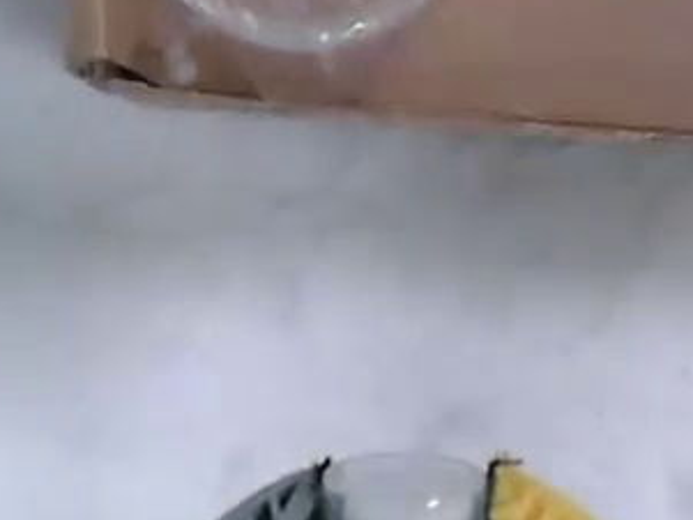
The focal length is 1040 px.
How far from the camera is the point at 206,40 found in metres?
0.19

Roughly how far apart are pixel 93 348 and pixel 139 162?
3.5 cm

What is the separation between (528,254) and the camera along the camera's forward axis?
0.632ft

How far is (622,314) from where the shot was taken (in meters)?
0.19

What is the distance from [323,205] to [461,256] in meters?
0.03

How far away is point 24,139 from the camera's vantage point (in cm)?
18.5

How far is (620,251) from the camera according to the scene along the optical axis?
7.56 inches

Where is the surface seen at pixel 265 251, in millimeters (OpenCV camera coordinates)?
(-15, -1, 191)

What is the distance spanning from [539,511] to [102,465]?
10.3 cm

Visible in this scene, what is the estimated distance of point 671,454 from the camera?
196 millimetres

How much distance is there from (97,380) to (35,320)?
1.5 centimetres

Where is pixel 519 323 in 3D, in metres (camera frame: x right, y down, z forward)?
(0.032, 0.012, 0.193)

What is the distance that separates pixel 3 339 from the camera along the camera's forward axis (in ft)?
0.62

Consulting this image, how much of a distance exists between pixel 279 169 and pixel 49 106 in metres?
0.04

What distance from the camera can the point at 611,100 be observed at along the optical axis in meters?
0.19

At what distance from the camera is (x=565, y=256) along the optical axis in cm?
19.2

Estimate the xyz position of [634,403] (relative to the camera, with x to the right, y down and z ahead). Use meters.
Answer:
(0.055, 0.027, 0.195)

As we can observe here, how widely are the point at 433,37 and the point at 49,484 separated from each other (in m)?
0.11
